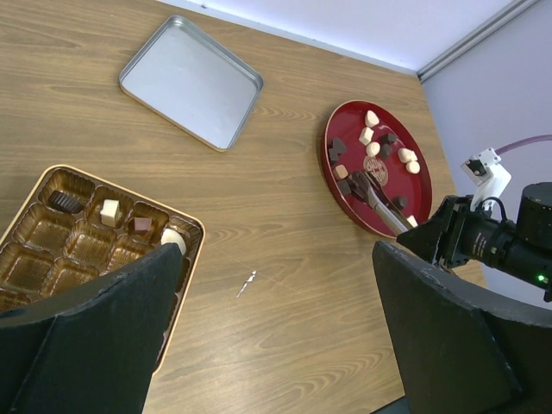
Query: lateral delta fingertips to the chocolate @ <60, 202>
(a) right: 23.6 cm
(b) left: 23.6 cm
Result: (b)
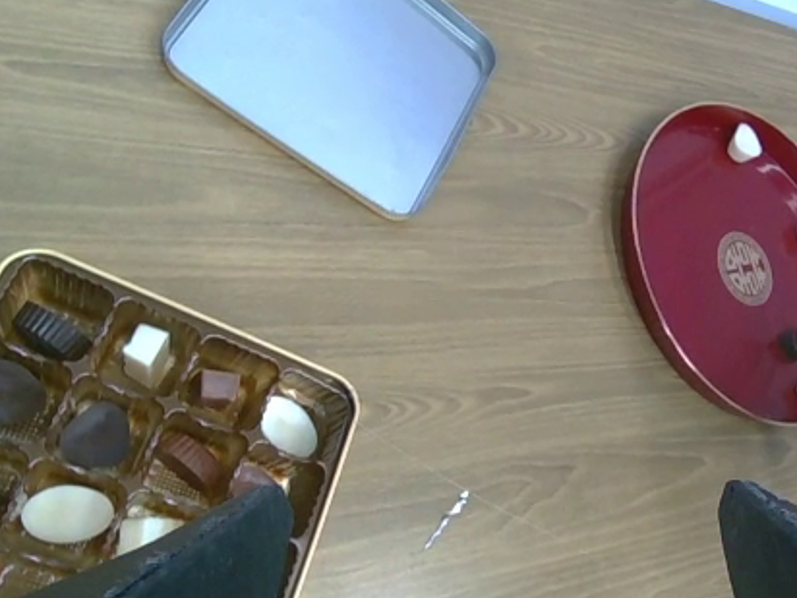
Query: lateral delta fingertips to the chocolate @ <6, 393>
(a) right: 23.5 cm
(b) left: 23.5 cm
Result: (b)
